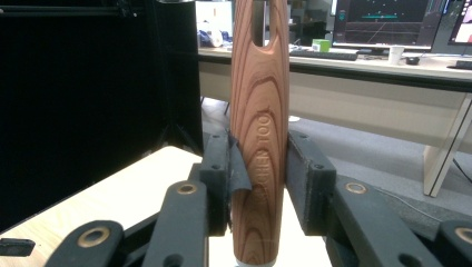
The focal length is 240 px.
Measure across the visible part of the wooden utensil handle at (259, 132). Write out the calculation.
Actual size ≈ 2.2 cm
Opposite edges: (232, 132), (286, 132)
Apparent size = 286 − 232 = 54 px
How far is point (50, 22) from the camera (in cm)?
101.1
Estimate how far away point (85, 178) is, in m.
1.313
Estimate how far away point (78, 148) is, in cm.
124.1
